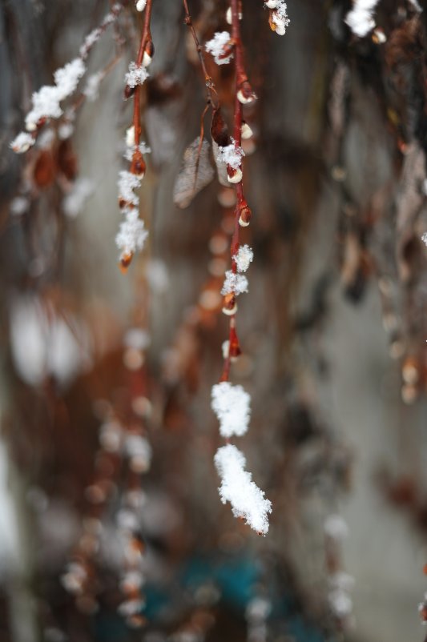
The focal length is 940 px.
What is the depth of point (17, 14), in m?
0.420
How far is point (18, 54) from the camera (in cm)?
41.0
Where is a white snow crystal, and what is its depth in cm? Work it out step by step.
Pixel: (241, 489)
Edges: (220, 447), (264, 534)
Size in pixels = √((264 − 220)² + (534 − 447)²) = 97 px
Actual size ≈ 3.1 cm
Depth = focal length × actual size ÷ size in pixels = 940 × 3.1 ÷ 97 = 30.0 cm
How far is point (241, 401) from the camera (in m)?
0.331
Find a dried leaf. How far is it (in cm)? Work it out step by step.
Pixel: (193, 173)
Edges: (181, 208), (204, 140)
Size in pixels = √((204 − 181)² + (208 − 140)²) = 72 px
Actual size ≈ 2.5 cm
Depth = focal length × actual size ÷ size in pixels = 940 × 2.5 ÷ 72 = 32.6 cm
